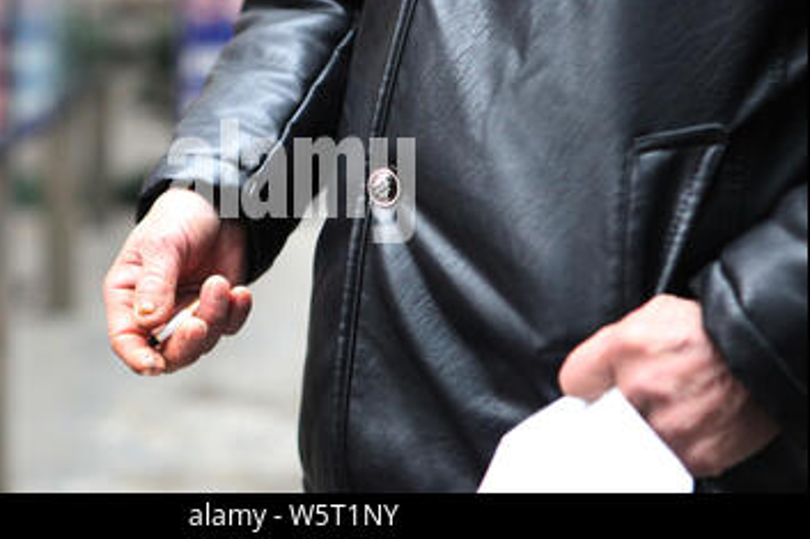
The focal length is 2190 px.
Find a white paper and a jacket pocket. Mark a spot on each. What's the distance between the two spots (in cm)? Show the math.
White paper: pixel (586, 452), depth ≈ 133.8 cm
Jacket pocket: pixel (664, 207), depth ≈ 141.3 cm
Gap across the image ≈ 16.2 cm
Depth gap = 141.3 - 133.8 = 7.5 cm
Distance = √(gap across the image² + depth gap²) = √(16.2² + 7.5²) = 17.9 cm
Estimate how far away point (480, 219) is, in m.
1.48
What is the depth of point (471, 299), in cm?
147.9
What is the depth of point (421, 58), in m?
1.52
